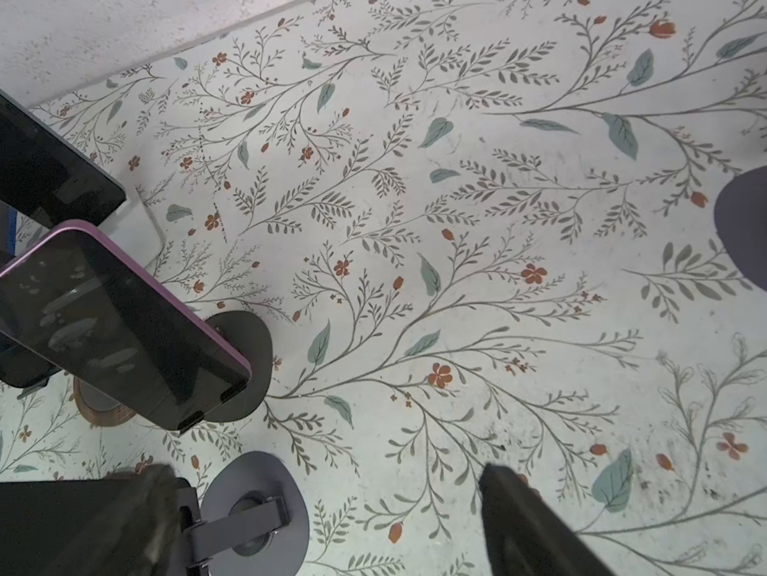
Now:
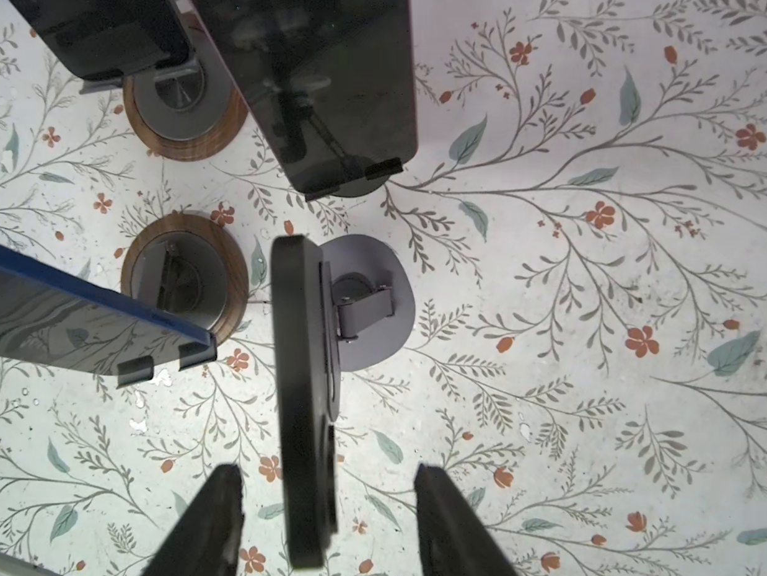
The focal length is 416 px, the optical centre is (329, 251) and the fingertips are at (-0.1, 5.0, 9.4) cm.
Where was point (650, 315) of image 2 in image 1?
[518, 461]
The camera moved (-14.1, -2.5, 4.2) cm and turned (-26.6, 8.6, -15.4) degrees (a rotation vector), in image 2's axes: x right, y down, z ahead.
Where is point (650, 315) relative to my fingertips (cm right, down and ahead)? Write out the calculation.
In image 1: (518, 461)
Lens distortion: small
With the camera's turn undone = (518, 461) rotated by (26.6, -8.6, 15.4) degrees = (401, 277)
Disparity in x = 401 − 650 = -249 px
Pixels from centre = 401 − 329 = 72 px
Depth = (focal length × move right − pixels from centre × move ahead) ÷ disparity = (416 × (-14.1) − 72 × 4.2) ÷ (-249) = (-5865.6 − 302.4) ÷ (-249) = -6168 ÷ (-249) = 24.8 cm
Right of the camera ≈ 19.2 cm
Down from the camera ≈ 3.6 cm
Offset = (right, down, depth) − fingertips = (19.2, 3.6, 24.8) − (-0.1, 5.0, 9.4) = (19.3, -1.4, 15.4) cm
Between the fingers? no
